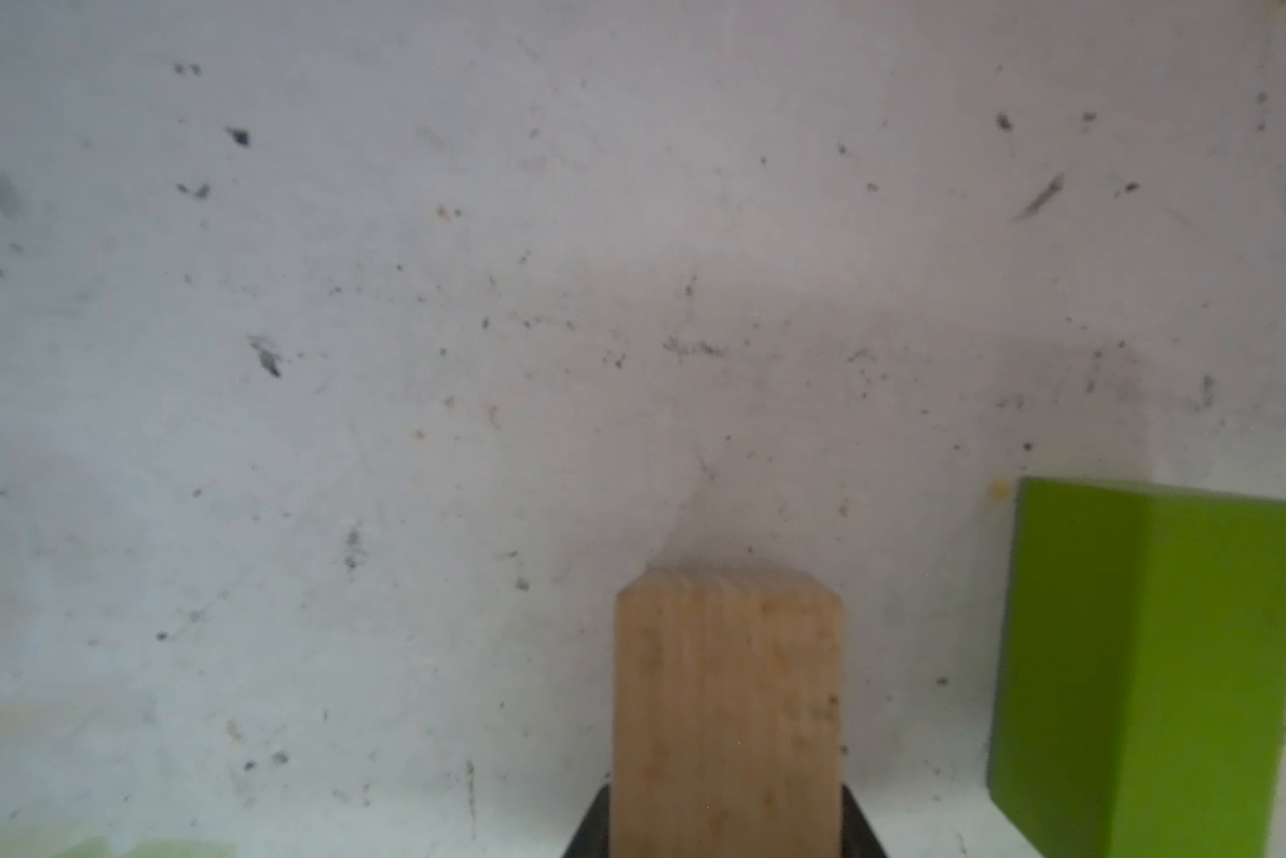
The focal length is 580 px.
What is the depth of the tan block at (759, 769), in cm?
7.6
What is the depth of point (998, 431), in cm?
10.8
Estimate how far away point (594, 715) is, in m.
0.103
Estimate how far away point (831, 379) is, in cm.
10.3
